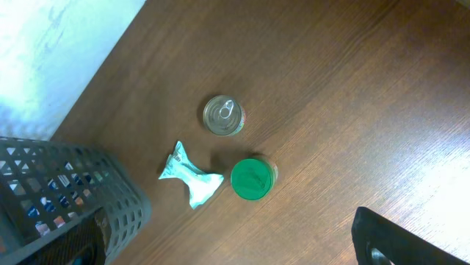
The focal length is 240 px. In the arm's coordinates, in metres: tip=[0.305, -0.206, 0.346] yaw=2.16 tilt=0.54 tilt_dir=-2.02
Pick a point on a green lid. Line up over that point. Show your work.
Green lid: pixel (252, 172)
Going straight down, the gripper lands at: (290, 157)
Error right in the image ~ -0.053 m
Error up in the image ~ -0.020 m
Image right, in the arm's axes = (cos(yaw), sin(yaw)) = (cos(2.16), sin(2.16)) = (-0.556, 0.831)
Image up, in the arm's axes = (-sin(yaw), cos(yaw)) = (-0.831, -0.556)
Move = error right * image right + error up * image up = -0.053 * (-0.556, 0.831) + (-0.020) * (-0.831, -0.556) = (0.046, -0.033) m
Goal = tip + move = (0.305, -0.206) + (0.046, -0.033) = (0.351, -0.239) m
Distance to move = sqrt(0.046**2 + (-0.033)**2) = 0.057 m
Already lined up (within 0.02 m)? 0.057 >= 0.02, so no
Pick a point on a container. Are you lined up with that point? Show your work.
Container: pixel (224, 112)
Going straight down, the gripper lands at: (290, 157)
Error right in the image ~ -0.118 m
Error up in the image ~ 0.080 m
Image right, in the arm's axes = (cos(yaw), sin(yaw)) = (cos(2.16), sin(2.16)) = (-0.556, 0.831)
Image up, in the arm's axes = (-sin(yaw), cos(yaw)) = (-0.831, -0.556)
Move = error right * image right + error up * image up = -0.118 * (-0.556, 0.831) + 0.080 * (-0.831, -0.556) = (-0.001, -0.143) m
Goal = tip + move = (0.305, -0.206) + (-0.001, -0.143) = (0.304, -0.349) m
Distance to move = sqrt((-0.001)**2 + (-0.143)**2) = 0.143 m
Lined up (within 0.02 m)? 0.143 >= 0.02, so no
